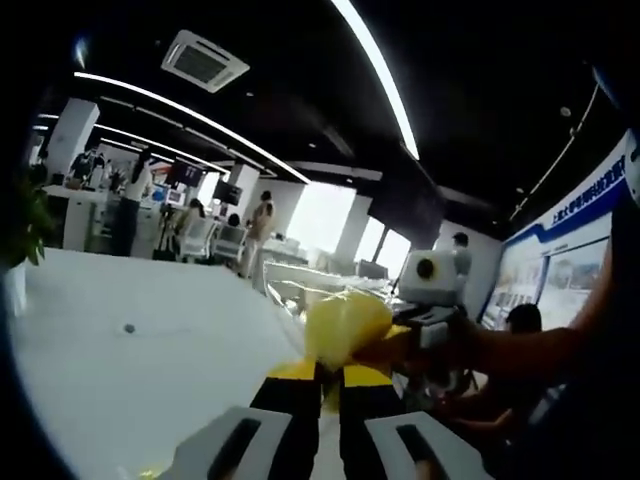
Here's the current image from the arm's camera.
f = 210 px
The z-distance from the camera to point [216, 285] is 83 centimeters.
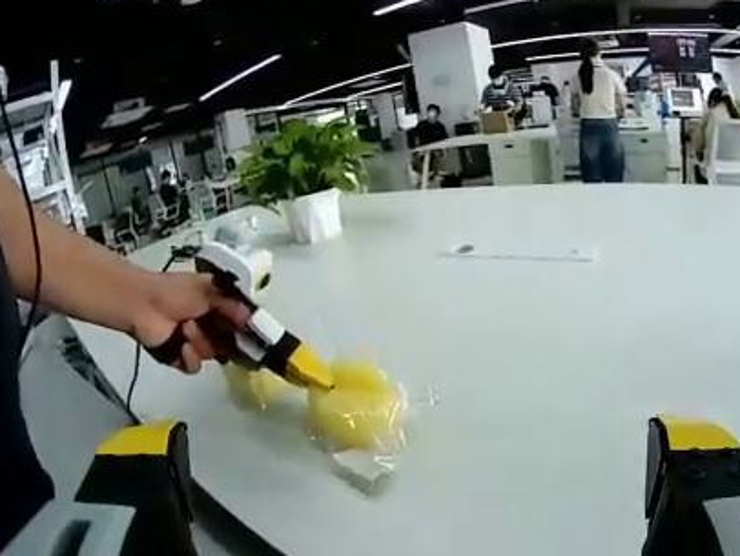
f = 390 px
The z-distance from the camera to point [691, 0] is 266 centimeters.
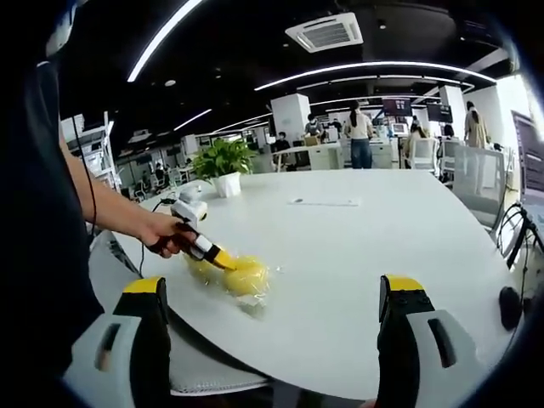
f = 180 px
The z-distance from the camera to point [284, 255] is 41 centimeters.
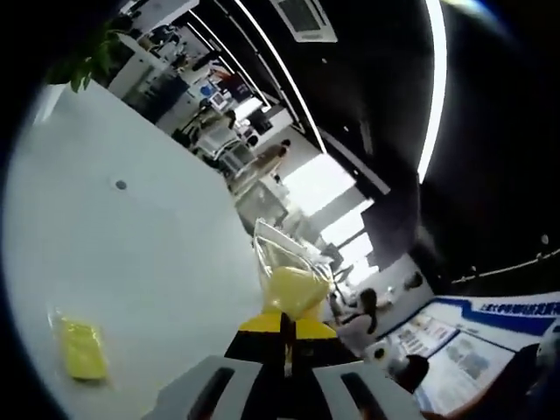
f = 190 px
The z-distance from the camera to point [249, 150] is 262 centimeters.
